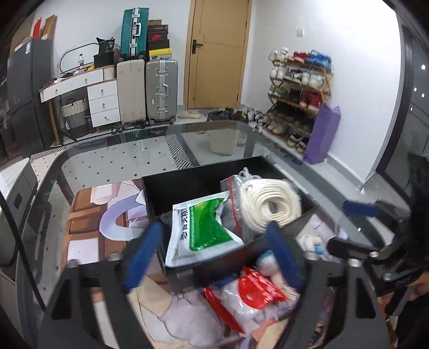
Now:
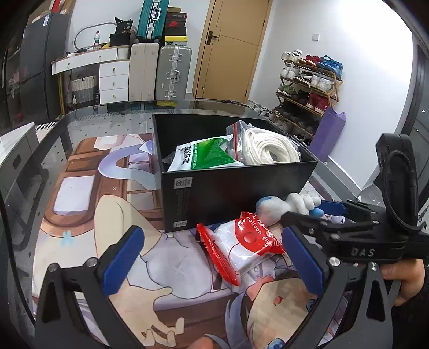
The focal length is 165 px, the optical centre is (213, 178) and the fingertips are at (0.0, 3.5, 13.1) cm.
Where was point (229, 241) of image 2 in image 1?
[233, 302]
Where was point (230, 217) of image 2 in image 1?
[233, 270]
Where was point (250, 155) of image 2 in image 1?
[247, 215]
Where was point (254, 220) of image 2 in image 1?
[255, 277]
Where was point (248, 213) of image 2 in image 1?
[249, 270]
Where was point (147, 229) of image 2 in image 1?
[158, 293]
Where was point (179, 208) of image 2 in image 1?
[185, 281]
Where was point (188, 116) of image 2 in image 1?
[180, 171]
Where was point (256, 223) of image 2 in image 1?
[257, 281]
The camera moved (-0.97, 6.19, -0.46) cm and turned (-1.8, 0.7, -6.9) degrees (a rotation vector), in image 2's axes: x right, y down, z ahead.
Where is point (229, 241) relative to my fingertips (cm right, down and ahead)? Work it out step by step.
Same point in image 1: (233, 302)
Lens distortion: too large to triangulate
Estimated depth ≈ 13.2 cm
Right of the camera ≈ 1.3 cm
Down from the camera ≈ 5.3 cm
From the fingertips = (right, down, depth) − fingertips = (1.3, 5.3, 13.2) − (0.0, 3.5, 13.1) = (1.3, 1.8, 0.1) cm
Between the fingers? maybe
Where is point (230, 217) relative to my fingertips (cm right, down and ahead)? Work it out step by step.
Same point in image 1: (233, 270)
Lens distortion: too large to triangulate
Estimated depth ≈ 17.0 cm
Right of the camera = (x − centre x) × depth ÷ focal length = (230 − 213) × 17.0 ÷ 165 = 1.8 cm
Down from the camera = (y − centre y) × depth ÷ focal length = (217 − 178) × 17.0 ÷ 165 = 4.0 cm
From the fingertips = (right, down, depth) − fingertips = (1.8, 4.0, 17.0) − (0.0, 3.5, 13.1) = (1.8, 0.5, 3.9) cm
Between the fingers? no
